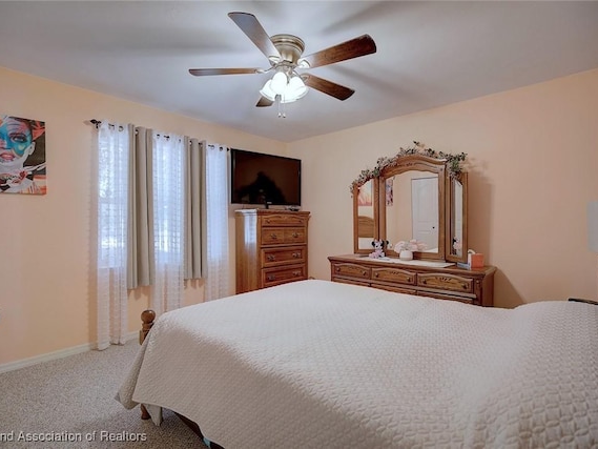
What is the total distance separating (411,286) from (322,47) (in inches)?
88.8

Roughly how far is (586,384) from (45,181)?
358 centimetres

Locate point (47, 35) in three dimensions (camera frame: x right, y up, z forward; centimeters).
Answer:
(-165, 124, 193)

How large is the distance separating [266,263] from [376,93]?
2.29 meters

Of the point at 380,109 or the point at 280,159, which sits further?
the point at 280,159

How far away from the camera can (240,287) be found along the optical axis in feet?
13.0

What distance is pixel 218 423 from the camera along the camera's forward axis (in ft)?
4.03

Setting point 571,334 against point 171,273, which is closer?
point 571,334

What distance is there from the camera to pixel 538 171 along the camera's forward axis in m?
2.70

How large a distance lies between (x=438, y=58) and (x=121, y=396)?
3.06 m

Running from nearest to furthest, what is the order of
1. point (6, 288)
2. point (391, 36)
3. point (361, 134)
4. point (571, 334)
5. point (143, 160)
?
point (571, 334), point (391, 36), point (6, 288), point (143, 160), point (361, 134)

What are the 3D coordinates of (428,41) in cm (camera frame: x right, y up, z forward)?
(86, 122, 203)

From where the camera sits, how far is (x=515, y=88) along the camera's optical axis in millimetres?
2761

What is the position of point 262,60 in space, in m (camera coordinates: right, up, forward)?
(-0.28, 1.26, 2.30)

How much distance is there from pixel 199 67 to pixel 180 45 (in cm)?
33

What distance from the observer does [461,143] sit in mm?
3114

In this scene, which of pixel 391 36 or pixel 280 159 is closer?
pixel 391 36

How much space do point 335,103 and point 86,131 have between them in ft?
8.08

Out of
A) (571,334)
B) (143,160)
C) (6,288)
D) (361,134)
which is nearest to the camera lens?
(571,334)

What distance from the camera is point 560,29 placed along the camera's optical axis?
1.91 m

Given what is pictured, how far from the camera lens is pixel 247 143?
13.8ft

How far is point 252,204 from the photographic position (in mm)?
3998

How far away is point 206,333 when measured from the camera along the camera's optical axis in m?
1.44
